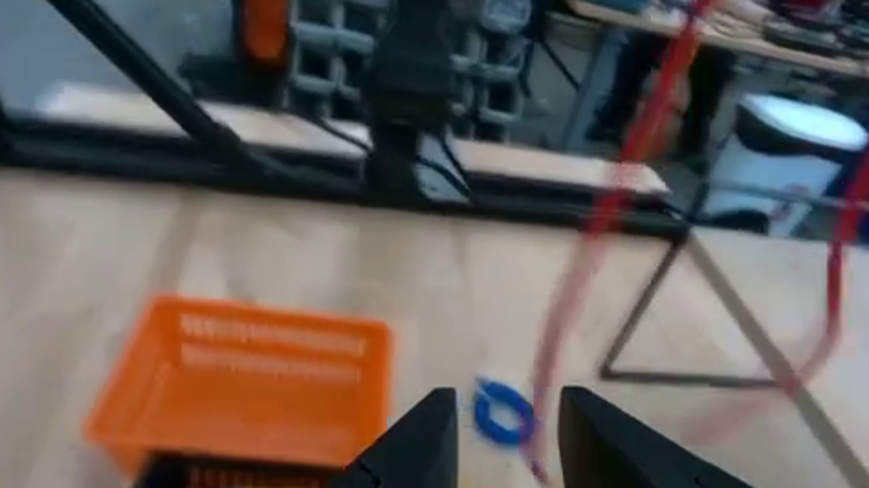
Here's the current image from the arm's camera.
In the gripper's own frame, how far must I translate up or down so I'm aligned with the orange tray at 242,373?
12.7 centimeters down
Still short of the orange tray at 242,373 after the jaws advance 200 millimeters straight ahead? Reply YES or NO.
YES
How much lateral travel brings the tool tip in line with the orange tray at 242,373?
15.1 centimeters left
